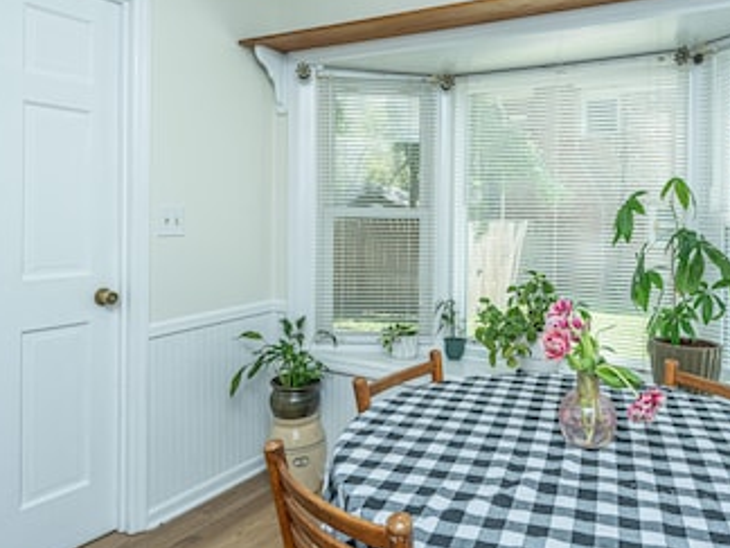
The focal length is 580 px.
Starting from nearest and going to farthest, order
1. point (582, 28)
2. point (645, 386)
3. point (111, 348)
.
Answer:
1. point (645, 386)
2. point (582, 28)
3. point (111, 348)

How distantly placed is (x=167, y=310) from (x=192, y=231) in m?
0.35

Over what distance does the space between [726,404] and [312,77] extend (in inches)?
89.5

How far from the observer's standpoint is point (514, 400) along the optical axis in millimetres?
1657

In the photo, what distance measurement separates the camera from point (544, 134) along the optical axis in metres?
2.60

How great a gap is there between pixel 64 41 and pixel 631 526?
2379 millimetres

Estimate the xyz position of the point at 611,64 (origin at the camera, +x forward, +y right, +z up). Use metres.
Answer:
(2.38, 1.11, 0.94)

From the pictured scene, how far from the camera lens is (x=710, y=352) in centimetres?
195

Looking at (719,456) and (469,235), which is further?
(469,235)

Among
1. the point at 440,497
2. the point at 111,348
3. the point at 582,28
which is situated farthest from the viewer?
the point at 111,348

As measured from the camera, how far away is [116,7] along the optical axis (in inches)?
92.6

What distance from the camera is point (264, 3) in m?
2.85

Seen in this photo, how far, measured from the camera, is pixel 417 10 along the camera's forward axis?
7.67 ft

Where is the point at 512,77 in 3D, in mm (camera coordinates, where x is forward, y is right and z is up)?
(2651, 726, 954)

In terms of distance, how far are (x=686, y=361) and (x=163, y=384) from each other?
2.07m

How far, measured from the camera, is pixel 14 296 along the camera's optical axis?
218cm

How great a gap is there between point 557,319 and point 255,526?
1772mm

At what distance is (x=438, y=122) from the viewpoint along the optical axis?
9.29 ft

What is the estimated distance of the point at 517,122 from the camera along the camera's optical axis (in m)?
2.66

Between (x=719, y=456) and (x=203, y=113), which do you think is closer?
(x=719, y=456)

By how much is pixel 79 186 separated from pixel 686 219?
94.8 inches

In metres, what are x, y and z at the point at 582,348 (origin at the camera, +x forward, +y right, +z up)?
(1.32, 0.52, -0.17)

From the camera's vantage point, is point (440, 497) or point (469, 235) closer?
point (440, 497)
